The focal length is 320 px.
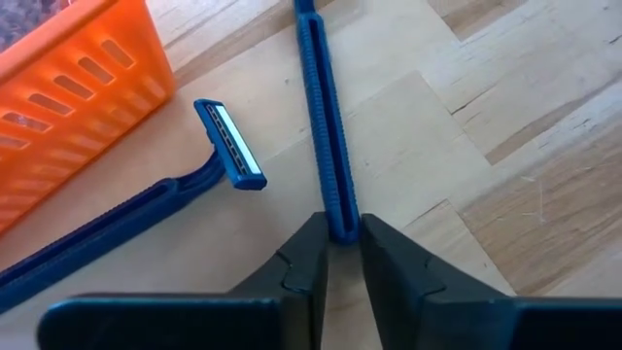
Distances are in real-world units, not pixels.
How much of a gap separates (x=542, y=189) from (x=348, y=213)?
6.7cm

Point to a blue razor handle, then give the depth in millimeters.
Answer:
(327, 125), 109 millimeters

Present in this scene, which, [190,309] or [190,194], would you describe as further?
[190,194]

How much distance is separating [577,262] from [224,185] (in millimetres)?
120

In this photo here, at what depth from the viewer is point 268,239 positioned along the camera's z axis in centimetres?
10.5

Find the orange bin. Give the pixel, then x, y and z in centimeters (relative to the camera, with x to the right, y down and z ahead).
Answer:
[68,87], at (-6.6, -2.4, 8.4)

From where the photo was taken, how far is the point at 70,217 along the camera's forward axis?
107 mm

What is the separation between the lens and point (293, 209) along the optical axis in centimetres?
10.7

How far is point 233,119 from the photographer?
11.3 centimetres

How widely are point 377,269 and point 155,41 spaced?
0.303ft

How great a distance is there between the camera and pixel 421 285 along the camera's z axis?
61mm

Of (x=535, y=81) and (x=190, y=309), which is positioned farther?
(x=535, y=81)

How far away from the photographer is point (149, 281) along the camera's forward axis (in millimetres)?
103

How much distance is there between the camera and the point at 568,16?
0.387ft

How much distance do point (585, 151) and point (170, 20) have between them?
15.9 cm

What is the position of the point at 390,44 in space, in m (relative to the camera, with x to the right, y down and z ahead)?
(0.029, -0.050, 0.118)

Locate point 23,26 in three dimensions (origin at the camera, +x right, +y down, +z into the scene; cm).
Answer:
(-10.0, -5.2, 10.8)

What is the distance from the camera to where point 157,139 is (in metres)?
0.112
